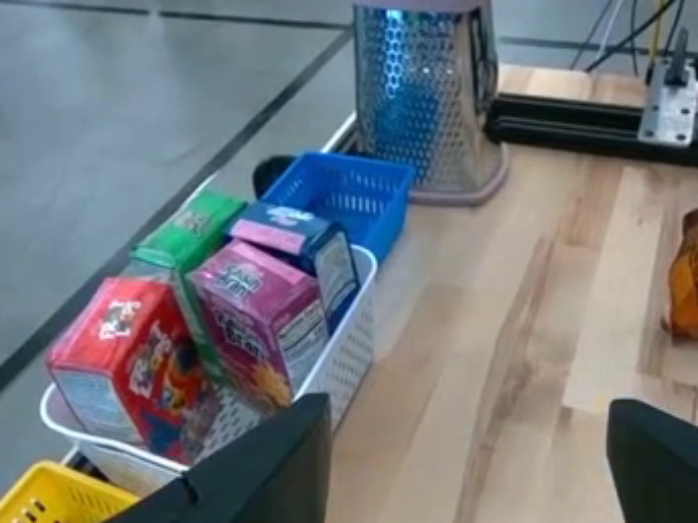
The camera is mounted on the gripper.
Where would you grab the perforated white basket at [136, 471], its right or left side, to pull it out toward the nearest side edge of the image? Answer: left
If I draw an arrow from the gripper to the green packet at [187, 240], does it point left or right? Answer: left
